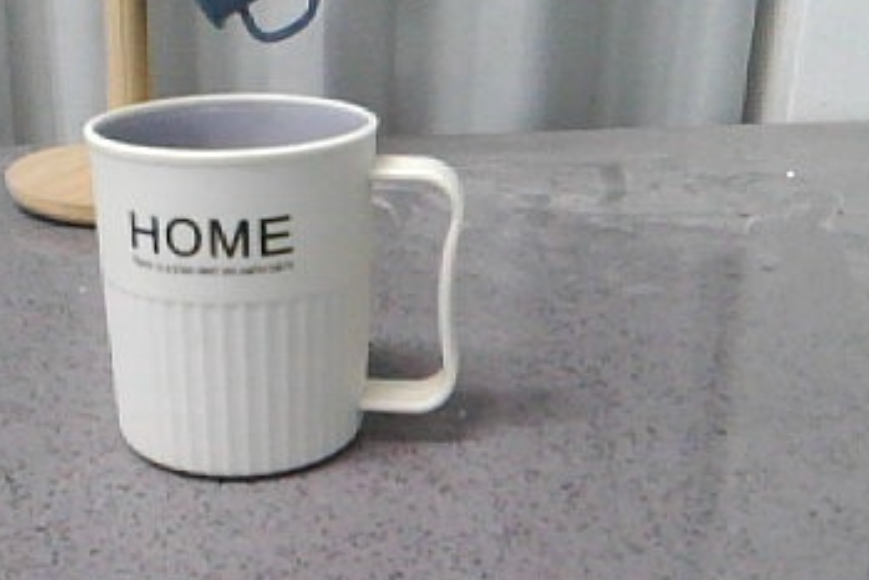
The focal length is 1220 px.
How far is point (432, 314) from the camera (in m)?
0.474
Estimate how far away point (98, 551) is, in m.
0.319
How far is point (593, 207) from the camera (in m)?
0.604
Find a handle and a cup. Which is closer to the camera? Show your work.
Handle: at (387, 394), depth ≈ 37.3 cm
Cup: at (232, 195), depth ≈ 31.7 cm
Comparison: 31.7 < 37.3
Closer to the camera: cup
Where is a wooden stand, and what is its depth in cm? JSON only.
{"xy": [51, 182], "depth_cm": 61.6}
